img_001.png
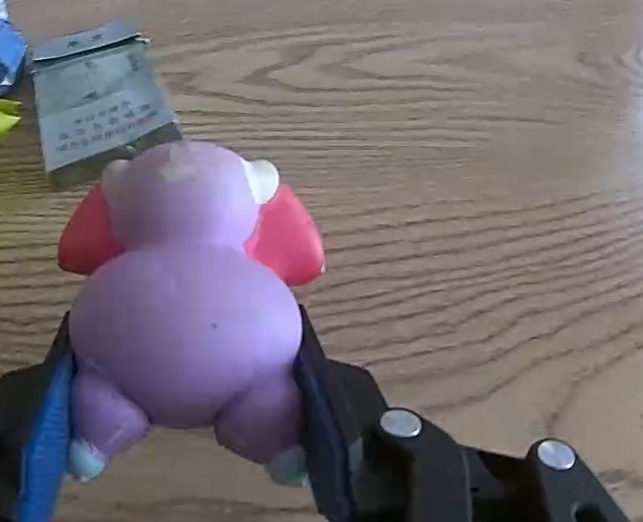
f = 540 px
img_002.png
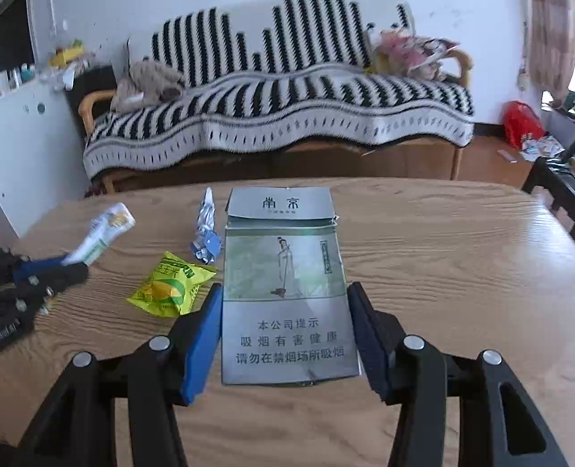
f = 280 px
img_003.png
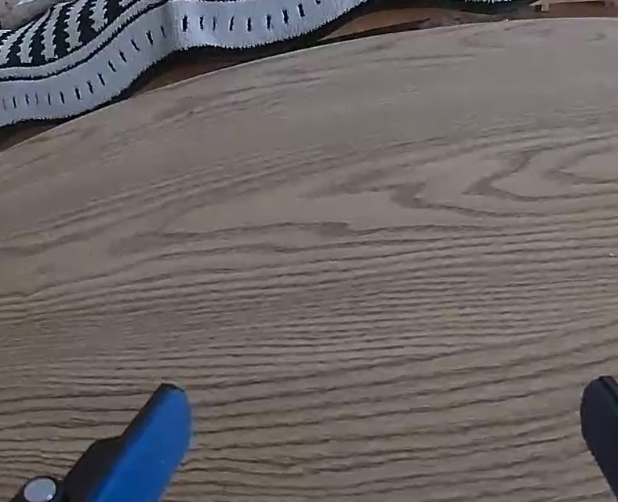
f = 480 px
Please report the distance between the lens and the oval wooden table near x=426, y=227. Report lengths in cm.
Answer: 20.7 cm.
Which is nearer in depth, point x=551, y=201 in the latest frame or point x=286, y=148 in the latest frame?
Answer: Point x=551, y=201 in the latest frame.
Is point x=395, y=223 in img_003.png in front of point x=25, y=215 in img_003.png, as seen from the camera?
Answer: Yep.
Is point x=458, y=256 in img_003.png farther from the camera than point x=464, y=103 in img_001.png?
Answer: Nope.
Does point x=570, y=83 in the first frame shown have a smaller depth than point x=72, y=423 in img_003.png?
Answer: Nope.
